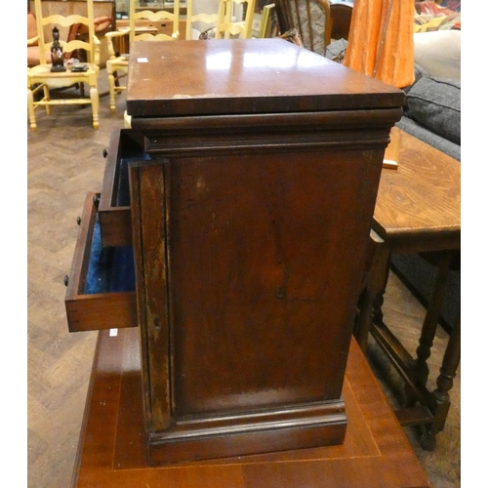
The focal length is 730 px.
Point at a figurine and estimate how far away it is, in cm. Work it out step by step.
Location: (57, 53)
Edges: (55, 27), (58, 71)
Size in the image = √((58 − 55)² + (71 − 27)²) = 44 px
Real size ≈ 24.8 cm
Distance = focal length × real size ÷ size in the image = 730 × 24.8 ÷ 44 = 411.5 cm
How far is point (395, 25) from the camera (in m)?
1.825
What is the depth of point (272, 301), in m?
1.370
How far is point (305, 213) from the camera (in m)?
1.311
